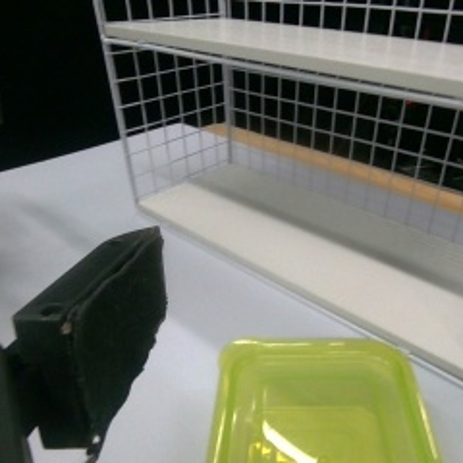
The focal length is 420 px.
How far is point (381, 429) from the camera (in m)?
0.251
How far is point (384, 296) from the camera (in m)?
0.352
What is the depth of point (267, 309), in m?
0.356
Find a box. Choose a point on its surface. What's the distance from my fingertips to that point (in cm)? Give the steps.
Where the fingertips would meet: pixel (327, 255), depth ≈ 11.2 cm
Box: pixel (323, 402), depth ≈ 26.3 cm
Forward = object depth - fingertip depth = 26.3 - 11.2 = 15.1 cm
Right of the fingertips ≈ 0.9 cm
Down from the fingertips ≈ 10.1 cm
Straight-line distance = √(forward² + right² + down²) = √(15.1² + 0.9² + 10.1²) = 18.2 cm
